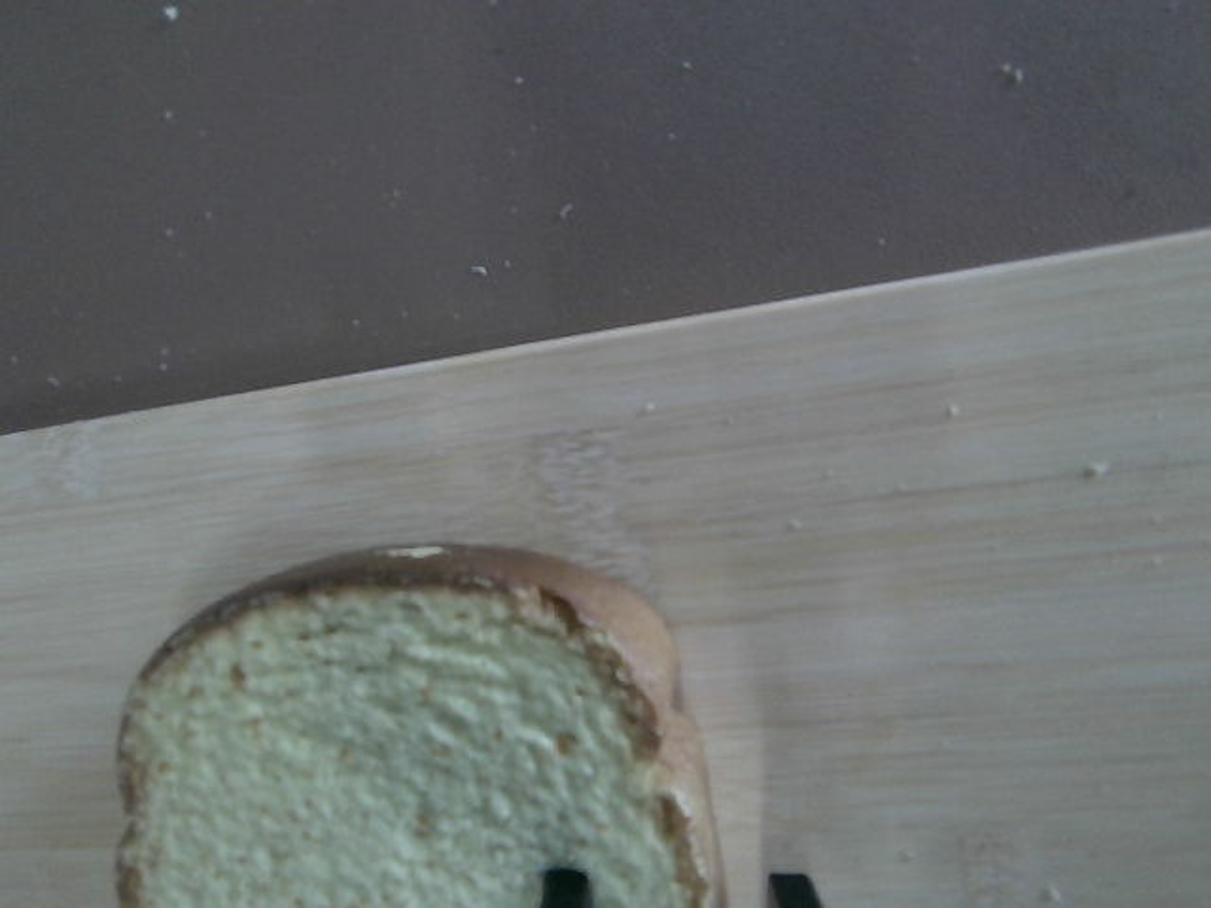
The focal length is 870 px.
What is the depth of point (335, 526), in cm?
17.2
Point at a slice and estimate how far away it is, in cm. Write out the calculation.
Location: (426, 723)
Opposite edges: (123, 726), (691, 726)
Size in pixels = 691 − 123 = 568 px
Actual size ≈ 10.3 cm
Distance from the camera = focal length × actual size ÷ size in pixels = 870 × 10.3 ÷ 568 = 15.8 cm
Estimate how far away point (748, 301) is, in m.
0.17
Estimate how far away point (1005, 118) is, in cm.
15.6
